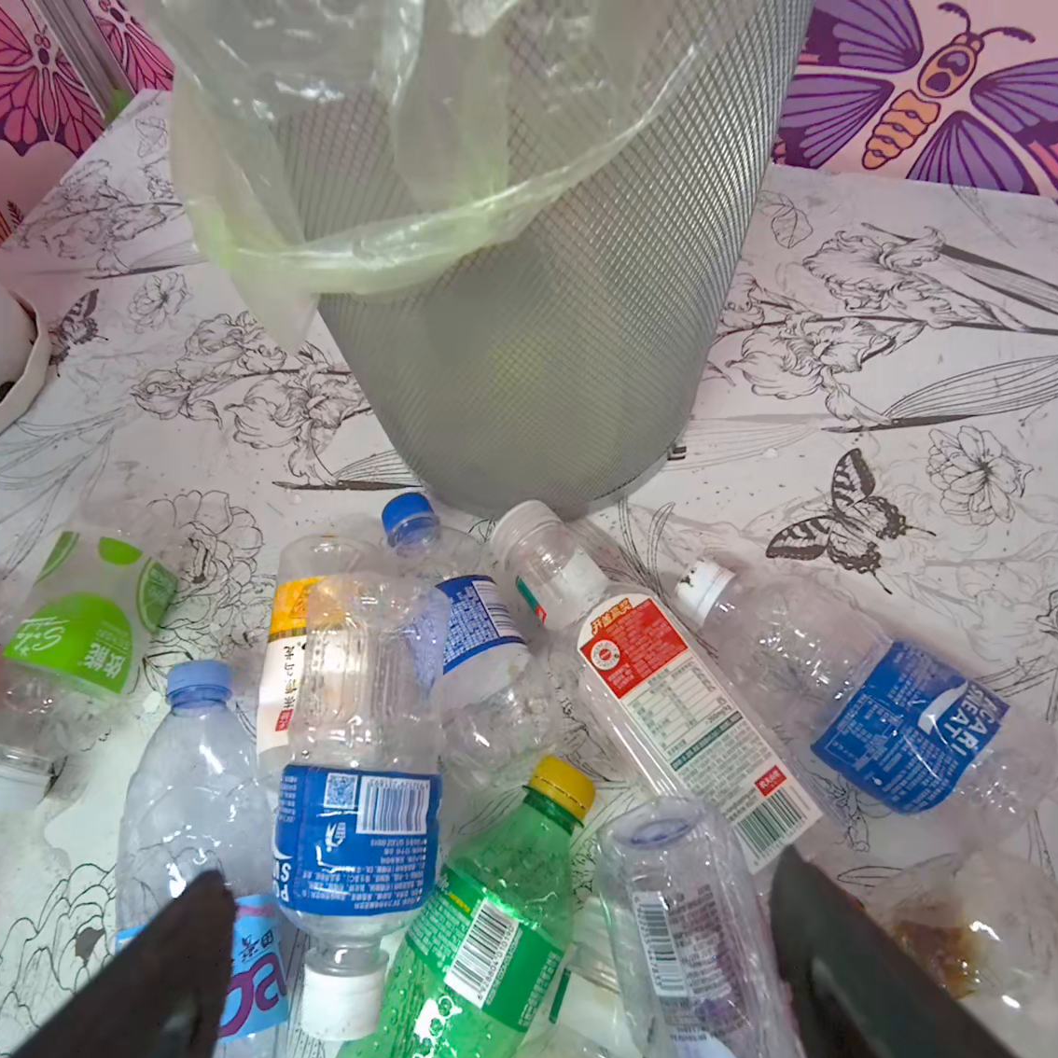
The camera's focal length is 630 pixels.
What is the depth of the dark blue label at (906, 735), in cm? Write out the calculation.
Physical size ≈ 6.1 cm
Endpoints: (866, 789), (956, 670)
Apparent size = √((956 - 866)² + (789 - 670)²) = 149 px
Distance from the camera = focal length × physical size / apparent size = 630 × 6.1 / 149 = 25.8 cm
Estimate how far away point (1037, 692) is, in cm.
31.8
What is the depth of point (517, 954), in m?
0.25
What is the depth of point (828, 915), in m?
0.08
